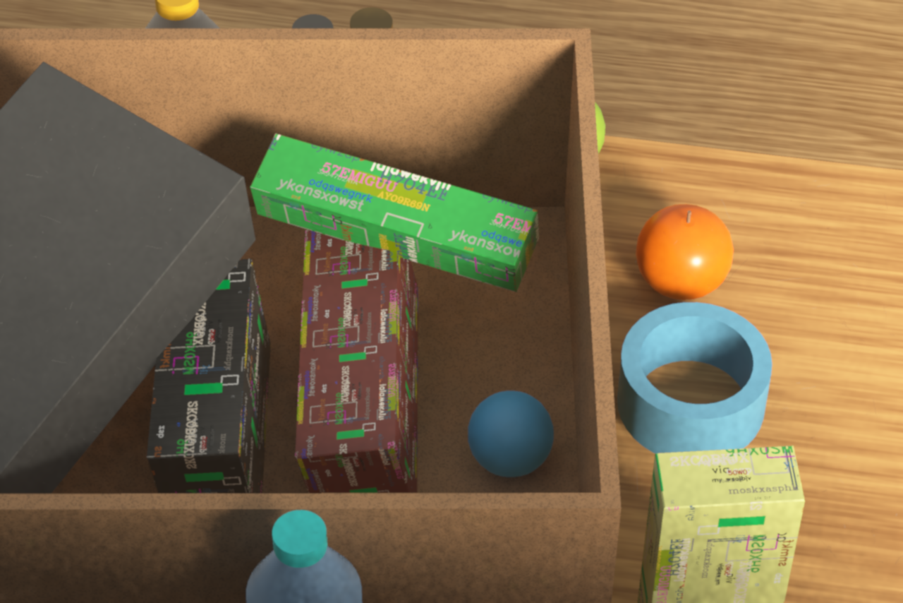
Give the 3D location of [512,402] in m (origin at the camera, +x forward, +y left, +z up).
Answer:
(1.545, -0.040, -0.066)

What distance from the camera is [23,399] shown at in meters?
1.43

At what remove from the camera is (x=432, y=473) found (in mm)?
1577

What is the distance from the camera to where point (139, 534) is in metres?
1.37

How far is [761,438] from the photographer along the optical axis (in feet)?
5.25

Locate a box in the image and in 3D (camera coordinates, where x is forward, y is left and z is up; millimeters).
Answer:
(214, 395), at (1501, 151, -60)

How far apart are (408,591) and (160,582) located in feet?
0.49

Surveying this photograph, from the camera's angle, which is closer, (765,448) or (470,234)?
(765,448)

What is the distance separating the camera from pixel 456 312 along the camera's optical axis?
1668 mm

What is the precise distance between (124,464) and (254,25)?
1665 millimetres

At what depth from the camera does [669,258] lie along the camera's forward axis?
1.64 meters

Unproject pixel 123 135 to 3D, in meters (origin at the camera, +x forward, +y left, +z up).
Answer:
(1.517, 0.210, 0.106)

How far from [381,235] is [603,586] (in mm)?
301

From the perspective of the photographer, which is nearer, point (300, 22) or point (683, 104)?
point (300, 22)

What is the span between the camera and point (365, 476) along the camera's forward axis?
1.51m

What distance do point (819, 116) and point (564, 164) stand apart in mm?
1432

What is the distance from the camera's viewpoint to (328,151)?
62.75 inches

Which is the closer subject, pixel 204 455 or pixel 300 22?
pixel 204 455
